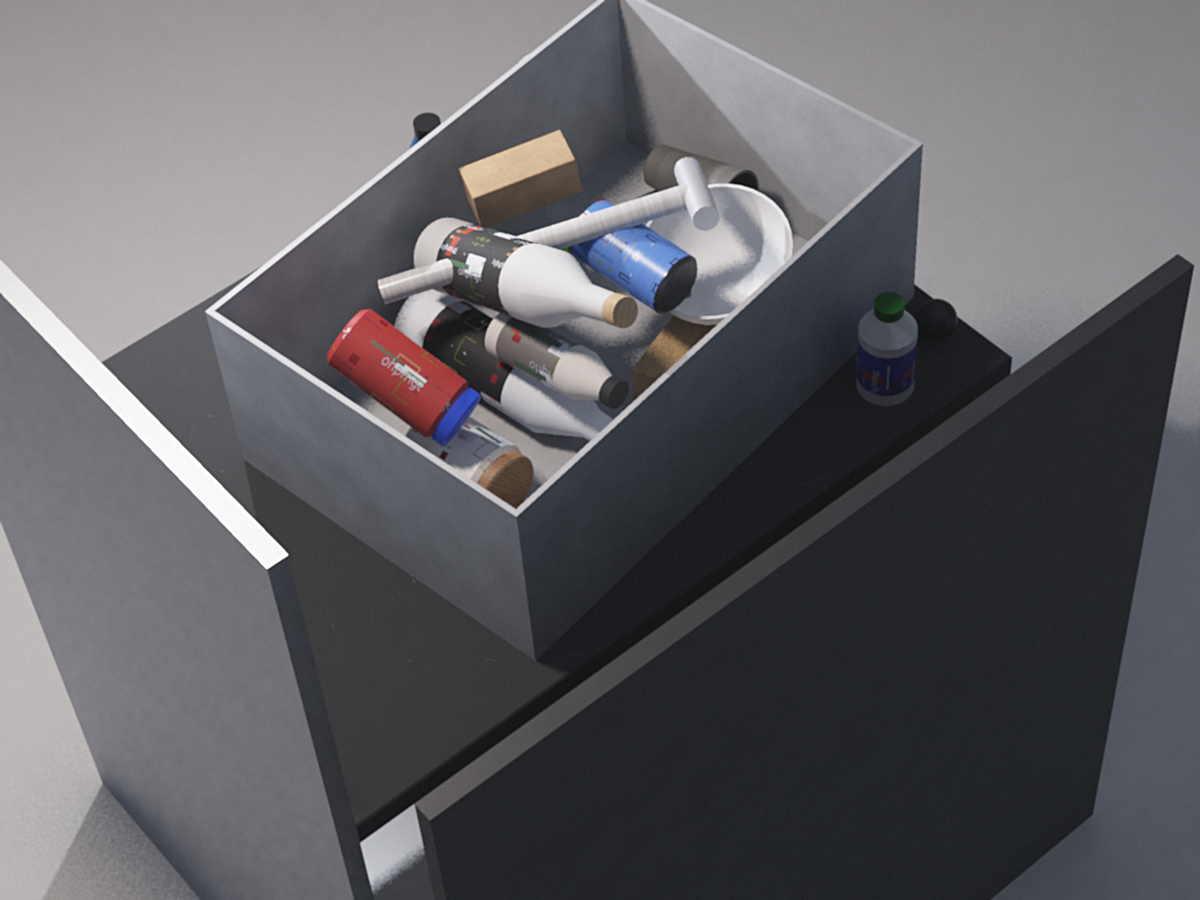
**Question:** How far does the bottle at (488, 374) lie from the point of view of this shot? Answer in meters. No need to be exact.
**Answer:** 2.5 m

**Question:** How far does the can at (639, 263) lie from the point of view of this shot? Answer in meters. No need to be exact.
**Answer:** 2.4 m

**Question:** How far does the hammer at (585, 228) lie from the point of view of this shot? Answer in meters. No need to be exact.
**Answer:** 2.4 m

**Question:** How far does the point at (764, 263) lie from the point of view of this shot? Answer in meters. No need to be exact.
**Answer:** 2.5 m

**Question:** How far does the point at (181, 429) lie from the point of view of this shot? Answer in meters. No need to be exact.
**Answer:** 2.5 m

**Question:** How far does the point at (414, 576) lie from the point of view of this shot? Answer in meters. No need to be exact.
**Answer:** 2.4 m

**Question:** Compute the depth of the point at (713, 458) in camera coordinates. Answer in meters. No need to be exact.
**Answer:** 2.4 m

